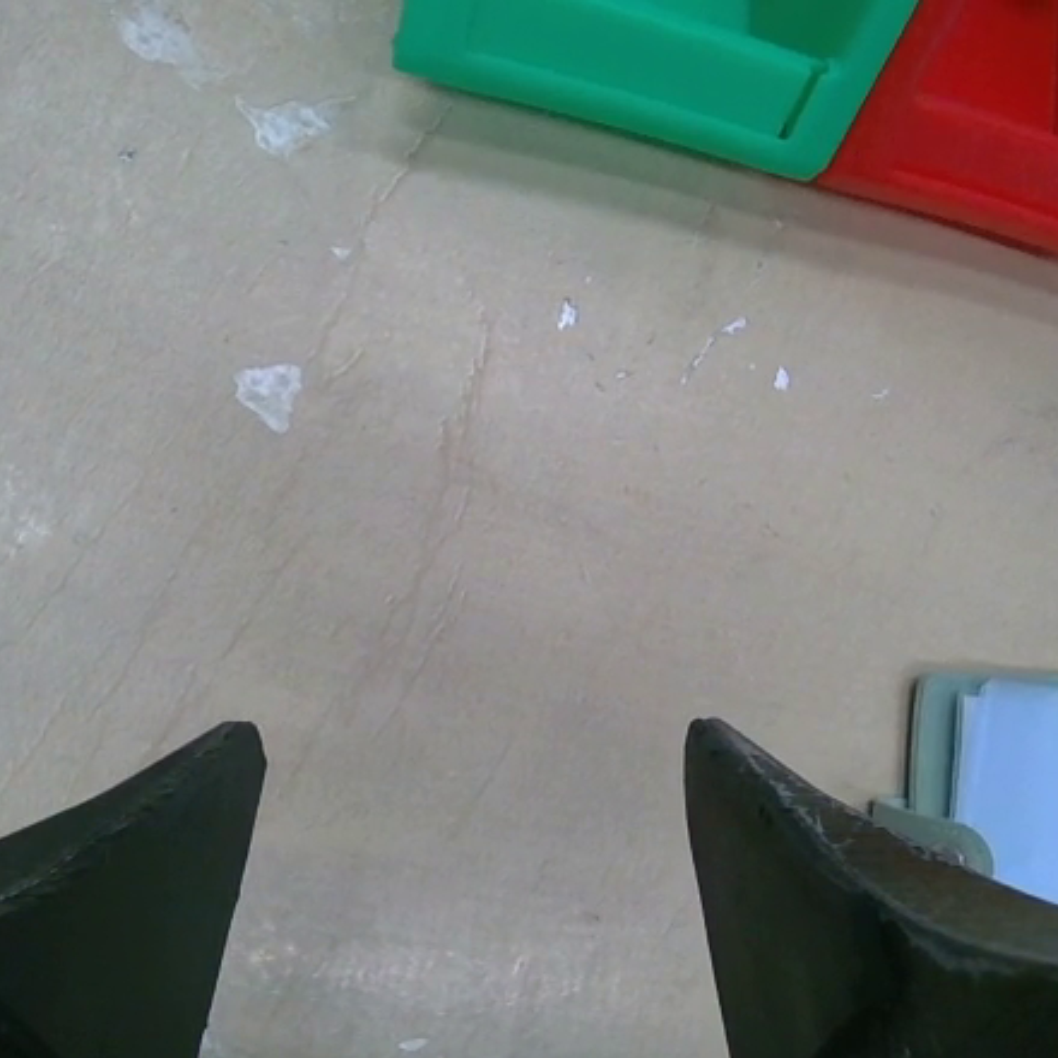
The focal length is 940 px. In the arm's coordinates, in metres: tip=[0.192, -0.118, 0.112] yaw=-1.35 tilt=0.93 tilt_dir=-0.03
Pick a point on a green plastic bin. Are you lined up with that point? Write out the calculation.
Green plastic bin: pixel (753, 82)
Going straight down, the gripper lands at: (363, 703)
Error right in the image ≈ 0.089 m
Error up in the image ≈ 0.157 m
Image right, in the arm's axes = (cos(yaw), sin(yaw)) = (cos(-1.35), sin(-1.35)) = (0.219, -0.976)
Image up, in the arm's axes = (-sin(yaw), cos(yaw)) = (0.976, 0.219)
Move = error right × image right + error up × image up = 0.089 × (0.219, -0.976) + 0.157 × (0.976, 0.219) = (0.173, -0.052) m
Goal = tip + move = (0.192, -0.118) + (0.173, -0.052) = (0.365, -0.170) m
Distance to move = √(0.173² + (-0.052)²) = 0.181 m
Lined up (within 0.02 m)? 0.181 ≥ 0.02, so no
